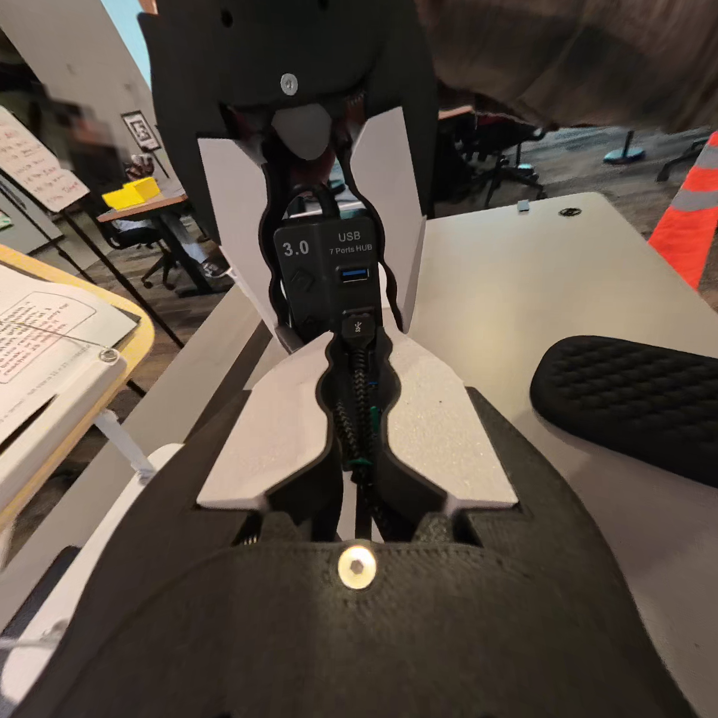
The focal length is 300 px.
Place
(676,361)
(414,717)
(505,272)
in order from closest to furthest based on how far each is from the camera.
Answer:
1. (414,717)
2. (676,361)
3. (505,272)

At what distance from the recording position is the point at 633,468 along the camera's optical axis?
0.249 metres

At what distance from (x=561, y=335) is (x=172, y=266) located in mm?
3333

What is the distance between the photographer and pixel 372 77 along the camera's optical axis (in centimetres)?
10.7

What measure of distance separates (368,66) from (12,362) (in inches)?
11.26

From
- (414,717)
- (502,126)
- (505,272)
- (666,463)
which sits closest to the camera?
(414,717)

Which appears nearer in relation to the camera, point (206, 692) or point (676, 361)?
point (206, 692)

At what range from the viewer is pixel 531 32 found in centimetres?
16.3

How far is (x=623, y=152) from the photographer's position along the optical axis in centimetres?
227.9

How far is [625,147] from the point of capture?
2.265 meters

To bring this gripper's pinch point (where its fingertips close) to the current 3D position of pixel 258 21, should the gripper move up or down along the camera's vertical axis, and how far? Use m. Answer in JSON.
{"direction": "up", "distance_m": 0.096}

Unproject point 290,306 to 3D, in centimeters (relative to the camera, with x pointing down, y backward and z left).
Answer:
(-2.6, -15.2, 3.4)

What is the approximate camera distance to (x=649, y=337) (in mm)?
328

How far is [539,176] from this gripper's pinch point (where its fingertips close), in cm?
315.7

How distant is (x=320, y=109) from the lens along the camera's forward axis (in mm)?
124

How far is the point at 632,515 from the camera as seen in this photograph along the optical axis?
22.7 cm

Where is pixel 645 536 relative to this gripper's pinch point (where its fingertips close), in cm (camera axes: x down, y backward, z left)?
(13.9, -7.5, -20.6)

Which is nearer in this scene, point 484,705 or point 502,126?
point 484,705

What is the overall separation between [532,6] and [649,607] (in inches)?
14.00

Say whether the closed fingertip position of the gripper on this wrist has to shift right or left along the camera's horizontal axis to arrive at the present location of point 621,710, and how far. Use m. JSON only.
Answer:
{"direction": "right", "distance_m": 0.031}

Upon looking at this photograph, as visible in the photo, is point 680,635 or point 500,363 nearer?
point 680,635

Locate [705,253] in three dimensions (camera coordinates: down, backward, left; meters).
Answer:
(-0.370, -1.056, -1.214)

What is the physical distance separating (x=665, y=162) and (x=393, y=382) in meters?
3.260

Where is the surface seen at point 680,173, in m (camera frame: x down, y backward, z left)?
(-1.214, -1.969, -2.099)

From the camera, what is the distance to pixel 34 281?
0.257 meters

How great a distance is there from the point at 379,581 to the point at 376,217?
13.0cm

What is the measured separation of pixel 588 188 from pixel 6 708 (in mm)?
3097
